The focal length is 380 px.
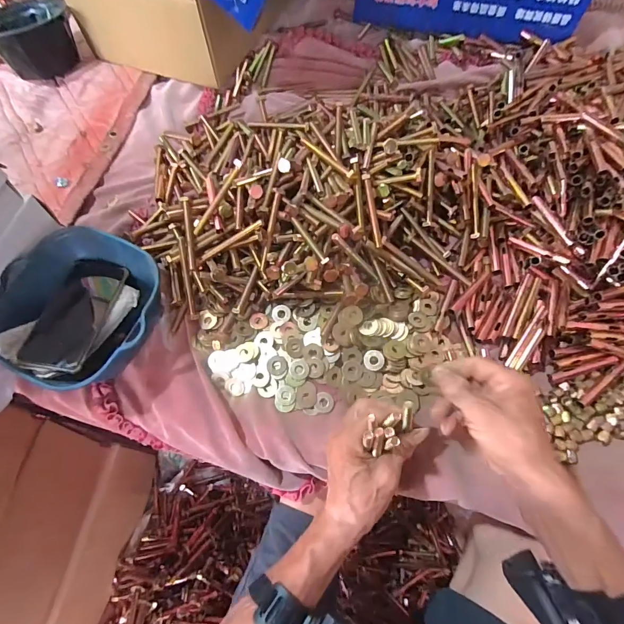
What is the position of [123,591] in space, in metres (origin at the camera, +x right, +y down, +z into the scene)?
(-0.365, 0.542, 0.683)

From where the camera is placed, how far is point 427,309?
1.645 ft

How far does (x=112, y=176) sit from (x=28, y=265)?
22.7 cm

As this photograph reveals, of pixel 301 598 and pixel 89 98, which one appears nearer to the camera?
pixel 301 598

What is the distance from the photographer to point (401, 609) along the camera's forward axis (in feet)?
2.00

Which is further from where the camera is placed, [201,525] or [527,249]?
[201,525]

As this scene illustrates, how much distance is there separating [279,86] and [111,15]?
0.967 ft

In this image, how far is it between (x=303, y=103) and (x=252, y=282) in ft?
1.25

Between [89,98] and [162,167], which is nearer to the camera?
[162,167]

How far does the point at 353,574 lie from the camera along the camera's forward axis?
0.66 m

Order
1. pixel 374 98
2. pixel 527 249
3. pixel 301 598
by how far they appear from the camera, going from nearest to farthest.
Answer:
1. pixel 301 598
2. pixel 527 249
3. pixel 374 98

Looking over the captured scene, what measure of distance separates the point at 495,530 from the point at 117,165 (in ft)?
2.60

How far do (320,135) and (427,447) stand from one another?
16.97 inches

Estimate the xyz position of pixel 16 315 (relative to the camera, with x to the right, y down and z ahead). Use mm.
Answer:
(-372, 6, 461)

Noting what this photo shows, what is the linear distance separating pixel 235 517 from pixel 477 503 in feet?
1.76

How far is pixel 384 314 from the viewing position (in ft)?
1.59

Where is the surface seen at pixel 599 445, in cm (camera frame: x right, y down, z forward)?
(32.6, 15.4, 43.0)

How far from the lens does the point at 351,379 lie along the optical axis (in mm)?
461

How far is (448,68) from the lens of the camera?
0.72 metres

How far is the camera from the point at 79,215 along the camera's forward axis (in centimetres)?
56.8

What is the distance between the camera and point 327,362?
0.46m

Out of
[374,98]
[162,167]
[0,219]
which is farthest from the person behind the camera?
[374,98]

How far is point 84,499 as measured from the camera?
2.045ft
